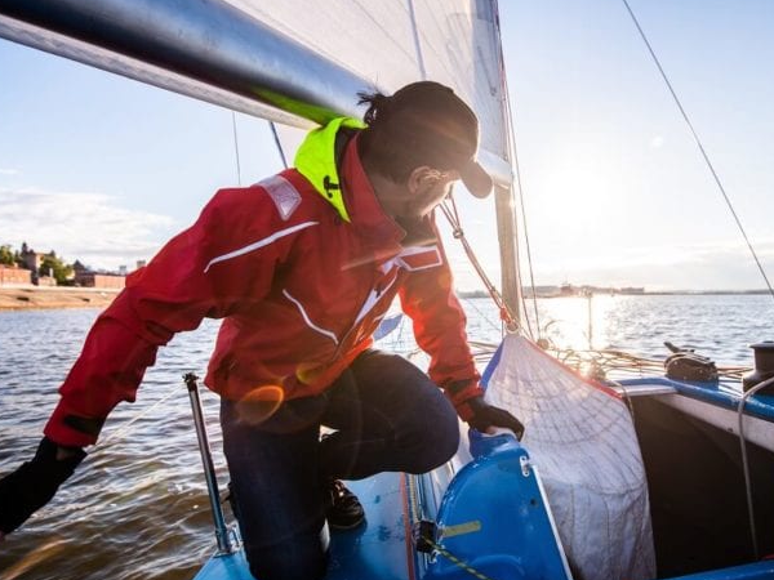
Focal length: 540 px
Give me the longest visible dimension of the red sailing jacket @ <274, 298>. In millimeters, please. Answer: 789
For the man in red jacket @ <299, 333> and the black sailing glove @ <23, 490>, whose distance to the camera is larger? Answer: man in red jacket
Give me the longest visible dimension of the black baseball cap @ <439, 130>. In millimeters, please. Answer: 247
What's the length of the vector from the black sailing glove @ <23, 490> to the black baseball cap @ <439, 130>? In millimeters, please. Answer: 861
